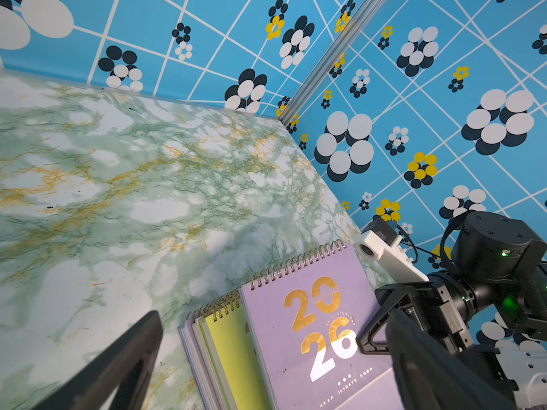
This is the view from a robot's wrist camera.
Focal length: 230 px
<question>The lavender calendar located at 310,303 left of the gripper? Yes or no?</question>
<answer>No.</answer>
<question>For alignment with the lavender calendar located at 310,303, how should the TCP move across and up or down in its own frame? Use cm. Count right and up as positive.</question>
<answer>(4.5, -13.2)</answer>
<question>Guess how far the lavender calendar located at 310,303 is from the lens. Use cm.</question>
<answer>25.6</answer>
